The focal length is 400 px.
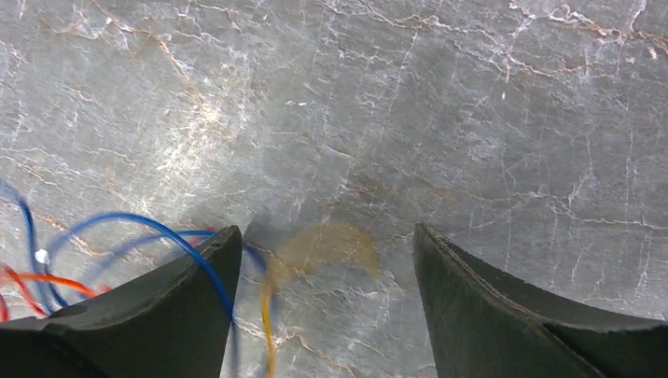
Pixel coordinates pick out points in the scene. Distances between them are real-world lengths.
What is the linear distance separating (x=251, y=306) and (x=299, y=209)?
1.79 inches

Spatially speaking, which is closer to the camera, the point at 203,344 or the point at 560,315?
the point at 560,315

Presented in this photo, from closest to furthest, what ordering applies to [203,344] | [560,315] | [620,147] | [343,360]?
[560,315] < [203,344] < [620,147] < [343,360]

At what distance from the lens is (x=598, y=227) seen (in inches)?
5.86

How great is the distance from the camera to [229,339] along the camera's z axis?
0.548 feet

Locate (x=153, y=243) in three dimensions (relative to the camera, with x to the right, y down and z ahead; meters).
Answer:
(-0.074, 0.022, 0.164)

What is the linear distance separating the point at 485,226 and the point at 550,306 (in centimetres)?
8.0

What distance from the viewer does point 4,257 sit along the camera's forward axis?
0.559 feet

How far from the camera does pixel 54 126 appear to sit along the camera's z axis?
16.0 cm

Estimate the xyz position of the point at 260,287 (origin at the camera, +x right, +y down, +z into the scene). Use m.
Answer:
(-0.030, 0.040, 0.163)

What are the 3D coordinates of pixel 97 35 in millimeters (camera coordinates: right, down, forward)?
(-91, -59, 153)

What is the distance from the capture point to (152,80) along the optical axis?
0.154 metres

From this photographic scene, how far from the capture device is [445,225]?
0.153 m

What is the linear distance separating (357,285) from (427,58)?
0.294ft

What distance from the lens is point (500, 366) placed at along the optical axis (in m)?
0.075

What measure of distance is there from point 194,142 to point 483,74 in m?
0.111

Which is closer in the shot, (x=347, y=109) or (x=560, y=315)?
(x=560, y=315)

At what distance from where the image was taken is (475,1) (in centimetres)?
14.1

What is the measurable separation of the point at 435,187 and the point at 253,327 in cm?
9.3

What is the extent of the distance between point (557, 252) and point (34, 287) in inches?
8.45

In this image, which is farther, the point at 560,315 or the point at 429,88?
the point at 429,88

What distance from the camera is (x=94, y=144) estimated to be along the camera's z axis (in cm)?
16.0

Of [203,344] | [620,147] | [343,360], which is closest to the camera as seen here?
[203,344]
